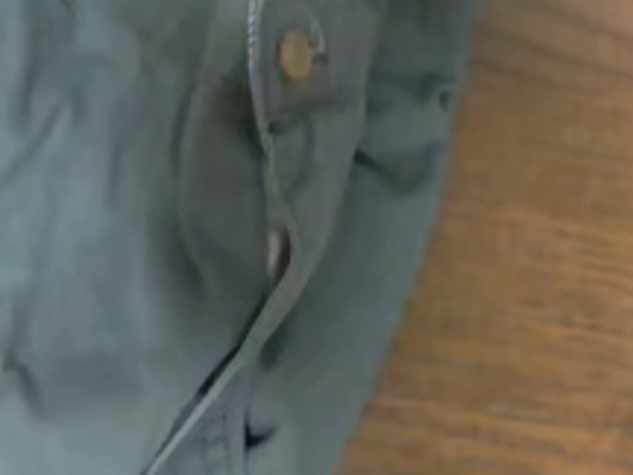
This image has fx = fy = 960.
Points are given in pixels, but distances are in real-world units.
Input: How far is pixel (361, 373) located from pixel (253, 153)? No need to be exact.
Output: approximately 8 cm
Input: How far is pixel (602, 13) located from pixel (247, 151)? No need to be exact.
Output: approximately 16 cm
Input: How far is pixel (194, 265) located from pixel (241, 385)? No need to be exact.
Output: approximately 4 cm
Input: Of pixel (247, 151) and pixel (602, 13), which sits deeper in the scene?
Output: pixel (602, 13)
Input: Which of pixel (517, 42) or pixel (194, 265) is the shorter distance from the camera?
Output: pixel (194, 265)
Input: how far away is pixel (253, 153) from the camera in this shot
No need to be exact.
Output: approximately 28 cm
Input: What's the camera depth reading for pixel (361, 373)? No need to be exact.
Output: approximately 30 cm
